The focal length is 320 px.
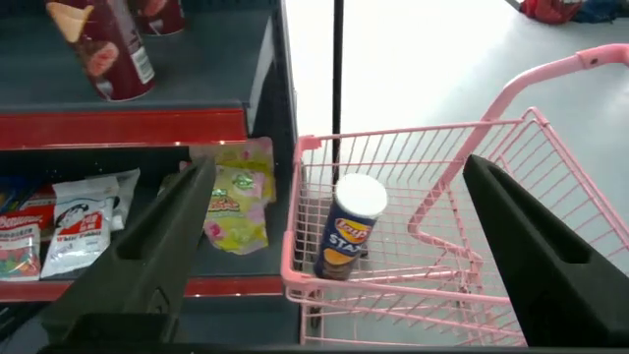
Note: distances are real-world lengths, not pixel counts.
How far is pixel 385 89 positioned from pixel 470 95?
1.769ft

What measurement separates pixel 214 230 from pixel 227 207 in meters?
0.07

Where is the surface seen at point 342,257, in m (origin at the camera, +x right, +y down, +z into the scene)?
(0.045, 0.118, 0.470)

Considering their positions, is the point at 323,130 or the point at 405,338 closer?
the point at 405,338

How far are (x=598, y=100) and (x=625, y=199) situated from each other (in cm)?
84.1

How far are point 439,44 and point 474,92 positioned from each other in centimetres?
56.5

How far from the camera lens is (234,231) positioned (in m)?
0.66

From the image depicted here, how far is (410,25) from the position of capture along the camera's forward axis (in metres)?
2.56

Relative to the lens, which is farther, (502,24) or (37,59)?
(502,24)

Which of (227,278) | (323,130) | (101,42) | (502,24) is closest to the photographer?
(101,42)

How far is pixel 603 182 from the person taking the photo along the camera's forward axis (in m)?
1.56

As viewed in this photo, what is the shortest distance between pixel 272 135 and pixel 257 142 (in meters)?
0.05

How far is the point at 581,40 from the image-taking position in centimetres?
251.7

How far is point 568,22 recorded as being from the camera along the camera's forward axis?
105.76 inches

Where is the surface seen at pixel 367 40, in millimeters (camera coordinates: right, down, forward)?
(417, -1030, 2422)

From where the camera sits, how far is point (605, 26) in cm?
264.4

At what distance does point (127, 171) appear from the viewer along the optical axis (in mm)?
833

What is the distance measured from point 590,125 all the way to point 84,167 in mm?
2440

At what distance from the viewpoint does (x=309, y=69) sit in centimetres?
205.3

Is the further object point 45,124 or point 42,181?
point 42,181

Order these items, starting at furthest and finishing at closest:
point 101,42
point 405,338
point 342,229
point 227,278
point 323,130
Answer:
point 323,130, point 405,338, point 227,278, point 342,229, point 101,42

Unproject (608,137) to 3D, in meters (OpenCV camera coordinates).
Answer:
(1.656, -0.222, 1.775)

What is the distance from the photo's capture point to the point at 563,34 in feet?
8.40
